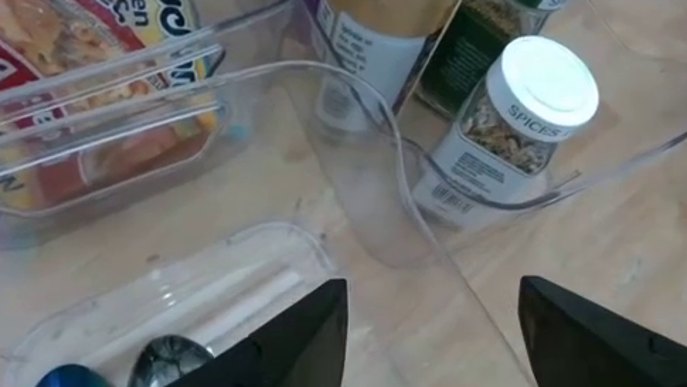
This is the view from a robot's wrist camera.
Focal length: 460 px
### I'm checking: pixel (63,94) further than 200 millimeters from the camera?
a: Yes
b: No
b

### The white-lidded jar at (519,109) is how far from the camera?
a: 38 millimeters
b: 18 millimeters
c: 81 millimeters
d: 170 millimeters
d

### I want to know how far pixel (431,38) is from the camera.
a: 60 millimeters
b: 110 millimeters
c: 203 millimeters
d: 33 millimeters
c

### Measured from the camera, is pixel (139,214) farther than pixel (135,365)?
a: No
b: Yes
b

